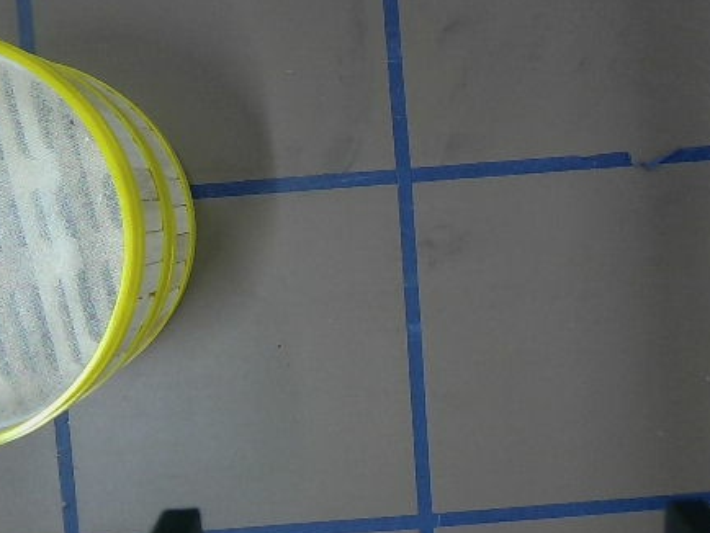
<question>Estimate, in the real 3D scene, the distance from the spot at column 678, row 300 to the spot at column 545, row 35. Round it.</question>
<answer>Approx. 20cm</answer>
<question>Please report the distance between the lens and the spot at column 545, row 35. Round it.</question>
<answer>Approx. 49cm</answer>
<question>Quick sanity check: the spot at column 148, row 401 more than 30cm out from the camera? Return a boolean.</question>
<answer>True</answer>
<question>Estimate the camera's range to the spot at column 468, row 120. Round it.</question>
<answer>Approx. 50cm</answer>
